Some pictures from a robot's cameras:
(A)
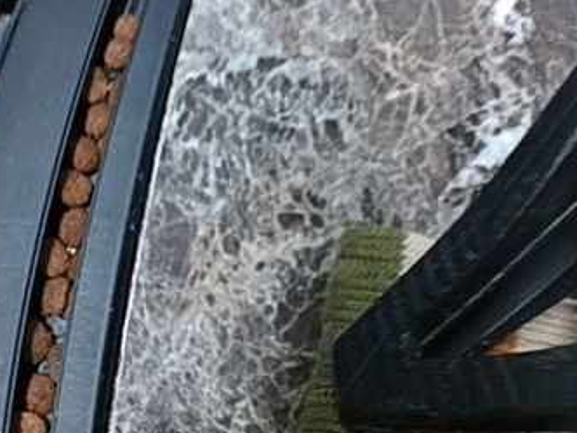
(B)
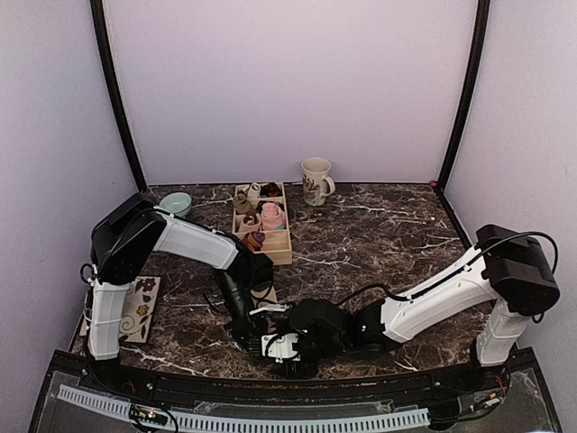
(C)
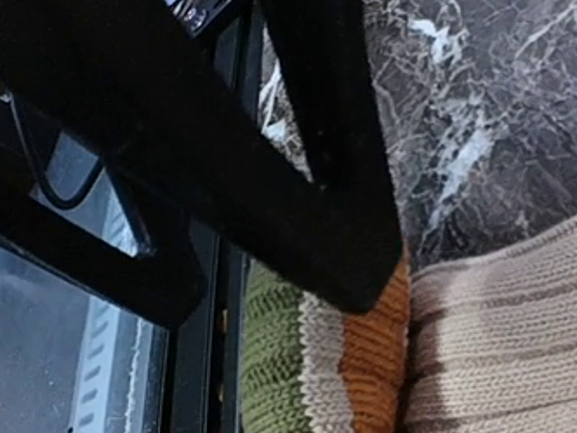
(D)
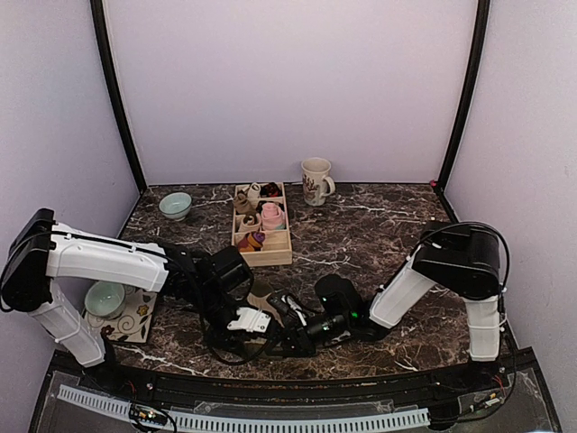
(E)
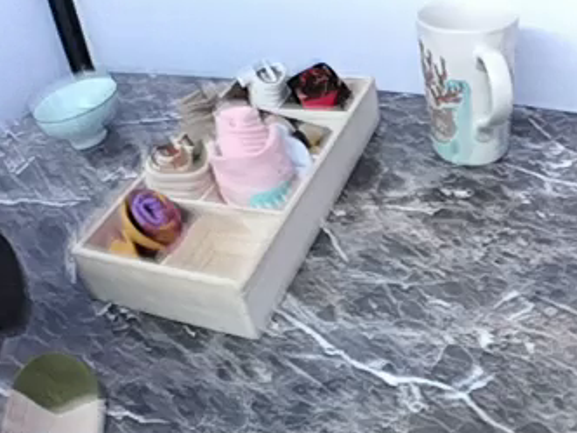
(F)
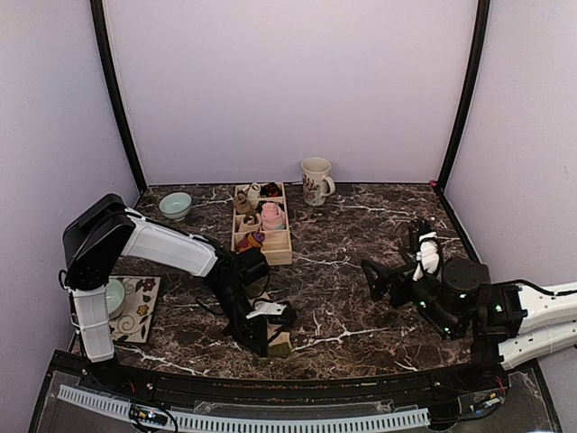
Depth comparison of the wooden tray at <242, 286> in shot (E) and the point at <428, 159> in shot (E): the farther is the point at <428, 159> in shot (E).
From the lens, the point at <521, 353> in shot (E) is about 366 mm away.
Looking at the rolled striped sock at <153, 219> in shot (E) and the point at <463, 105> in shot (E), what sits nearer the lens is the rolled striped sock at <153, 219> in shot (E).
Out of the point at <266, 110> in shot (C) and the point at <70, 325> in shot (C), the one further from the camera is the point at <70, 325> in shot (C).
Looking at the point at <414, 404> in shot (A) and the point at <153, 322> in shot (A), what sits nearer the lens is the point at <414, 404> in shot (A).
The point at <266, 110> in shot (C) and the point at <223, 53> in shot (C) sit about 77 mm from each other.
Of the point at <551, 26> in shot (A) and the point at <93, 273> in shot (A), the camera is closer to the point at <93, 273> in shot (A).
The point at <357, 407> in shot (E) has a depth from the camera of 360 mm.
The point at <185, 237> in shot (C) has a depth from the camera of 123 mm.
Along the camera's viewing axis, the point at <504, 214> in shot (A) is 86 mm out.
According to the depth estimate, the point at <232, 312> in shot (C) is 187 mm from the camera.
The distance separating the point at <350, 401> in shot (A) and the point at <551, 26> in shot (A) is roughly 124 mm.
